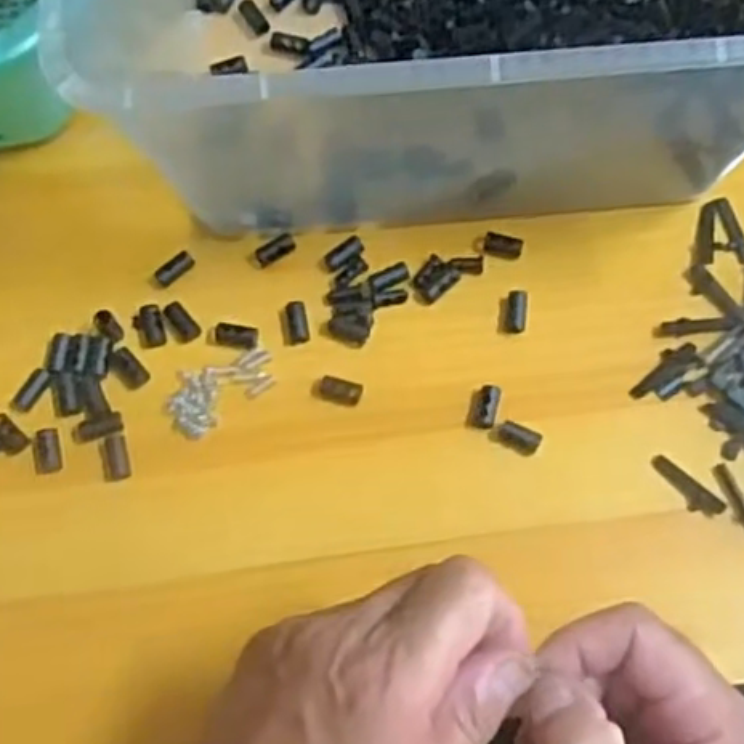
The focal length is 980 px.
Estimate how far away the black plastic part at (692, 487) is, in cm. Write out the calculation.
Opposite edges: (651, 460), (722, 515)
Actual size ≈ 3.9 cm
Apparent size = sqrt((722 - 651)^2 + (515 - 460)^2) = 90 px
Distance from the camera = focal length * actual size / apparent size = 980 * 3.9 / 90 = 42.5 cm
